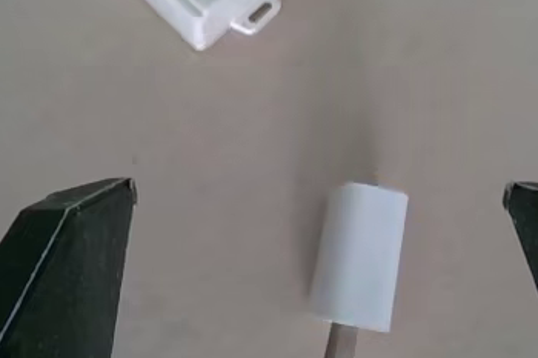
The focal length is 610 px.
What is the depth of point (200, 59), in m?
0.248
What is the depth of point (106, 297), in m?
0.090
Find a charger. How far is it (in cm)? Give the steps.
Position in the image: (361, 249)
Endpoints: (314, 272), (396, 285)
Span in the image = sqrt((396 - 314)^2 + (285 - 272)^2) = 83 px
Real span: about 3.0 cm
Depth = focal length * real span / span in the image = 610 * 3.0 / 83 = 22.0 cm
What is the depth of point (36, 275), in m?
0.066
